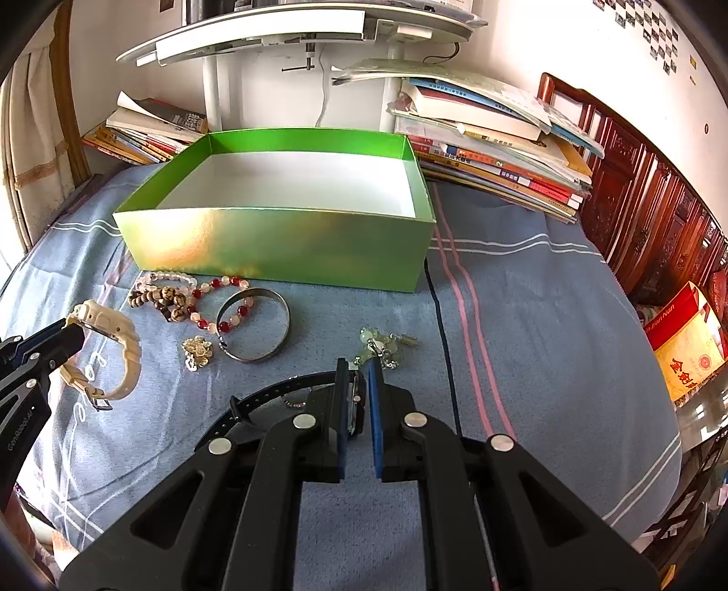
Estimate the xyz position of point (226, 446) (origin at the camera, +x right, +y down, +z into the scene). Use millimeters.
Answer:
(-37, 41, 62)

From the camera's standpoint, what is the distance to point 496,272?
25.2 centimetres

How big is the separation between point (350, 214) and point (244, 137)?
0.833ft

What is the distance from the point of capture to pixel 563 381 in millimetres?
183

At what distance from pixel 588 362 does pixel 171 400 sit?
1.150ft

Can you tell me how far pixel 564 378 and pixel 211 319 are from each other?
29.7 centimetres

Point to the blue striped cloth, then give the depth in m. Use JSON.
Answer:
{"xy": [522, 317], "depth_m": 0.224}

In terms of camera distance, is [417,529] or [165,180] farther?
[165,180]

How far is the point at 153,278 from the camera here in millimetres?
217

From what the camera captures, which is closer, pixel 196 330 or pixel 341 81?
pixel 196 330

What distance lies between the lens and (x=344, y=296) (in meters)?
0.23

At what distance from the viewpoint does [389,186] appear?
0.35 metres

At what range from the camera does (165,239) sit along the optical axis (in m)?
0.19

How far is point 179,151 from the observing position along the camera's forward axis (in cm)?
39.3

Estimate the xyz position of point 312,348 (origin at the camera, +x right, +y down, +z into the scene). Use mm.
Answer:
(-33, 37, 193)

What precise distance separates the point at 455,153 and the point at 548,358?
0.874ft

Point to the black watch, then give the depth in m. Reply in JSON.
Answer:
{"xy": [290, 388], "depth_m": 0.158}

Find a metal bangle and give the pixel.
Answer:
[254,329]

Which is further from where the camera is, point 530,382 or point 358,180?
point 358,180

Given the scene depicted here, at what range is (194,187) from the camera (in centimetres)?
29.6
